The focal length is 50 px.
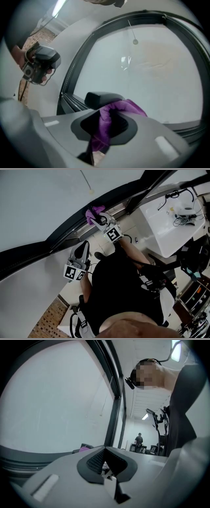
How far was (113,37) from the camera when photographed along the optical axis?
1.202ft

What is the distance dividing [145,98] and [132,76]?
0.107m

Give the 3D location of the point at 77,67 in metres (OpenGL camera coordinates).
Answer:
(-0.271, 0.159, -0.430)

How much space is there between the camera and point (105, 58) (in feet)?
1.101

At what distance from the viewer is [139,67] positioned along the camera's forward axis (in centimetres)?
20.0

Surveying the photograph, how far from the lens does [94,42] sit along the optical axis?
1.722 ft

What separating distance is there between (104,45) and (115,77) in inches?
14.24

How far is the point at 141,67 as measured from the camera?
197 millimetres

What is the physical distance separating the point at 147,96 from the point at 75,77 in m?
0.528

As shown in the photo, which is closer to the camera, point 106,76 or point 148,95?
point 148,95

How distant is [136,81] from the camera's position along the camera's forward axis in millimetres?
192

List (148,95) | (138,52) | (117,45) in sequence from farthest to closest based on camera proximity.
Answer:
(117,45)
(138,52)
(148,95)

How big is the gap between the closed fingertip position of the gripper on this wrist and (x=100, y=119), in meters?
0.029

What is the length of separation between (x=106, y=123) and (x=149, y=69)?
256 millimetres

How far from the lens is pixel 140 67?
197 millimetres

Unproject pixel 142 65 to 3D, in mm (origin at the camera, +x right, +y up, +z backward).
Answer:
(177, 83, -193)

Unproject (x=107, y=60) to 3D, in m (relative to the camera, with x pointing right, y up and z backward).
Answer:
(0.017, 0.155, -0.317)

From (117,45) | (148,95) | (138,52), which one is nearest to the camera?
(148,95)

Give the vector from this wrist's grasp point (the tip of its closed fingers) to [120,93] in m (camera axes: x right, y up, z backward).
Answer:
(0.074, 0.009, -0.108)

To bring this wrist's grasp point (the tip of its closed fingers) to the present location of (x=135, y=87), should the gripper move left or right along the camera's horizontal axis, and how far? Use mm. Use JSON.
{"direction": "right", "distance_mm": 135}

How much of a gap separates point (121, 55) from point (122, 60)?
45 millimetres

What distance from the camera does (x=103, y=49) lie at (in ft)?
1.262

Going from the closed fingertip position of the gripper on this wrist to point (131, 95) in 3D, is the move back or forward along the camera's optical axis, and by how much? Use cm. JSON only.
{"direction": "forward", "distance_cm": 8.0}

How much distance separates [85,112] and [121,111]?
2.43 inches

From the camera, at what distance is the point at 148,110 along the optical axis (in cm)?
13.4

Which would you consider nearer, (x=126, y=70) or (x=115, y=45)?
(x=126, y=70)

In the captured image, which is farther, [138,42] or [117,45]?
[117,45]
